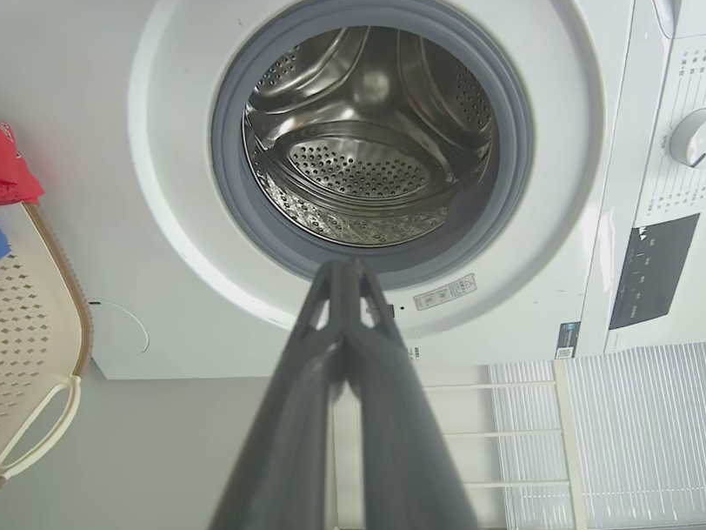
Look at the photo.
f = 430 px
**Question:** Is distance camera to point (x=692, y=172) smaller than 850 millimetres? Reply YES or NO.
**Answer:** YES

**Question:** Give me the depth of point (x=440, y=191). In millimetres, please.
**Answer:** Close to 488 millimetres.

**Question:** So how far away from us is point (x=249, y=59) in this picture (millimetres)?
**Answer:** Close to 408 millimetres.

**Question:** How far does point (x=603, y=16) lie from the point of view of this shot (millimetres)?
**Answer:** 348 millimetres or so.

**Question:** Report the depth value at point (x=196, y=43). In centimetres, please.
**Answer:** 40.4 centimetres.

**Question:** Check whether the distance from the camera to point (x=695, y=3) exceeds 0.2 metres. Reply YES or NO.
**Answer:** YES

